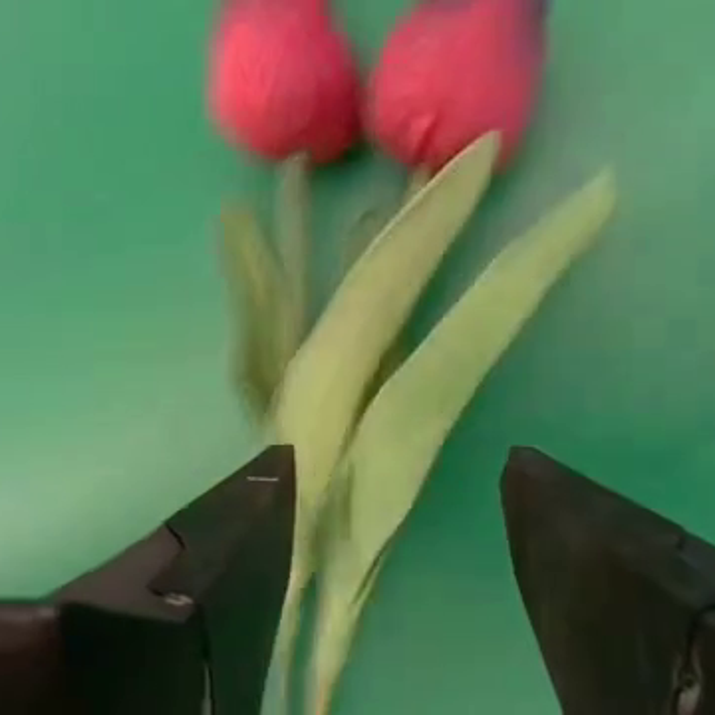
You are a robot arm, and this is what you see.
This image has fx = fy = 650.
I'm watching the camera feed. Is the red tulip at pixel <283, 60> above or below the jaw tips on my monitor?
above
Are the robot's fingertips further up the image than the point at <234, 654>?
yes
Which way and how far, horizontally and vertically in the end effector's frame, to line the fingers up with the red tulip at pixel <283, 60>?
0.019 m to the left; 0.070 m up
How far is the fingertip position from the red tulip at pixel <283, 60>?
around 0.092 m
